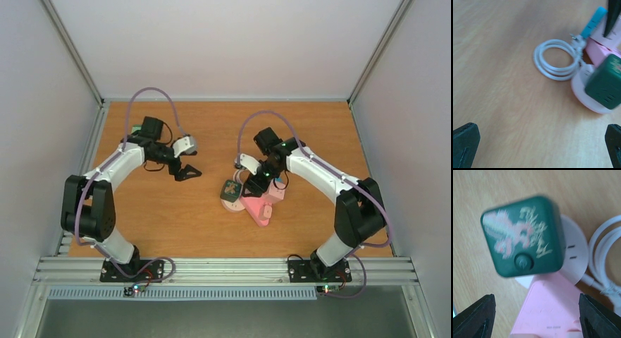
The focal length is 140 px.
Prompt: If you want to line up with the socket at x=579, y=86, is it a left or a right move?
Response: Right, judging by the image.

Prompt: Find the depth of the socket at x=579, y=86.
Response: 24.4 cm, roughly.

